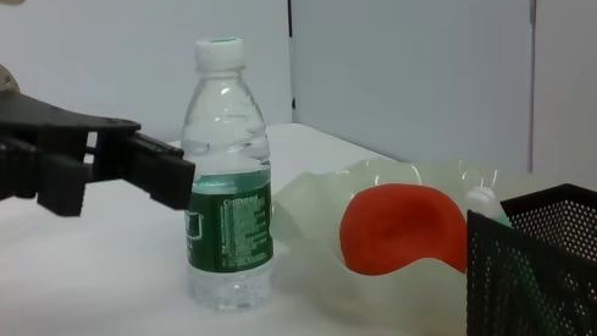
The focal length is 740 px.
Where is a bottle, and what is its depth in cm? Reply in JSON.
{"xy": [225, 131], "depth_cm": 47.3}
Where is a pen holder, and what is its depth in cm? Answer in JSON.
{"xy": [567, 284], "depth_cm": 30.9}
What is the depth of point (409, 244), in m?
0.489
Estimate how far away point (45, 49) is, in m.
0.856
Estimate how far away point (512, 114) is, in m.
0.666
